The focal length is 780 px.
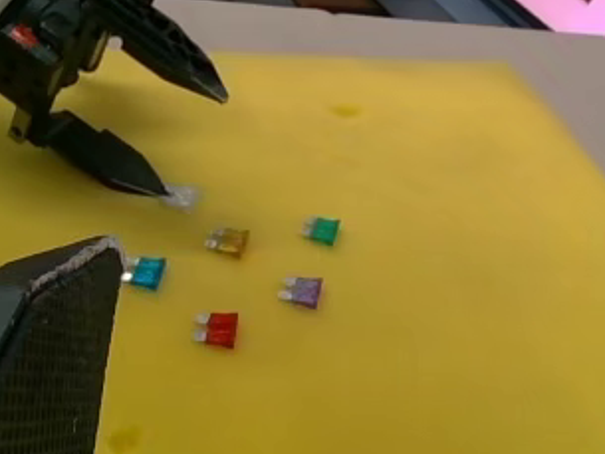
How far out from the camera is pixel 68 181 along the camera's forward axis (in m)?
0.40

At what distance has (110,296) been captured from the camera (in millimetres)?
100

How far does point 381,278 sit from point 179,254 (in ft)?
0.32

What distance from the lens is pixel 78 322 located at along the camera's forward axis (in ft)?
0.28

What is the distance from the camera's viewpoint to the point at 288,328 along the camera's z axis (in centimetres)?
34.8

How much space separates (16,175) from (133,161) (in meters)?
0.06

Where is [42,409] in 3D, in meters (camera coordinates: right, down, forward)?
(-0.025, 0.017, 0.076)

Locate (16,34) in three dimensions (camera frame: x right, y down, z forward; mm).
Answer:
(-127, -86, 349)

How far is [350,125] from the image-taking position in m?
0.49

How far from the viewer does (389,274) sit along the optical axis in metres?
0.39

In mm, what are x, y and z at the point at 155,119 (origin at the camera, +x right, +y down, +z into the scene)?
(-83, -61, 451)

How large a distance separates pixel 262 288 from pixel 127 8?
0.15 metres

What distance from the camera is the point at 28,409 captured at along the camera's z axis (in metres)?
0.07

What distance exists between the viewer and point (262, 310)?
0.35m

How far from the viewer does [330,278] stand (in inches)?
14.95

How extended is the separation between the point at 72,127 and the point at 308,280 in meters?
0.14
